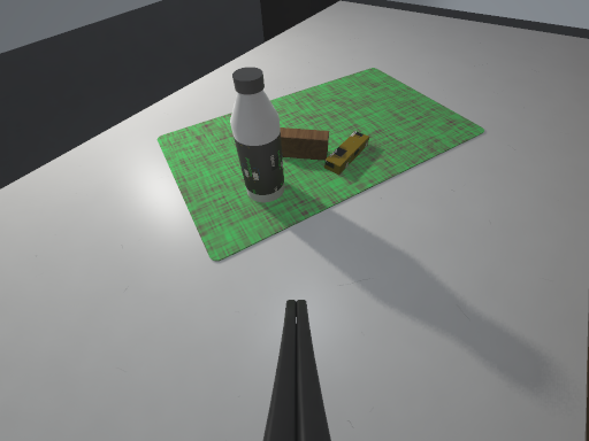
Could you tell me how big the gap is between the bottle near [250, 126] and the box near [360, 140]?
Roughly 0.068 metres.
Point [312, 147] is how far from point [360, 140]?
Roughly 0.080 metres.
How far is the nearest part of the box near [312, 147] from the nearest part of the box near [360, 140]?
Roughly 0.007 metres.
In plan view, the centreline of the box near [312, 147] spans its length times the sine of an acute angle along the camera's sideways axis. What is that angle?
Roughly 79 degrees.
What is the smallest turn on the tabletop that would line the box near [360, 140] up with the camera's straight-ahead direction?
Roughly 40 degrees.
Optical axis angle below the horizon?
Roughly 53 degrees.
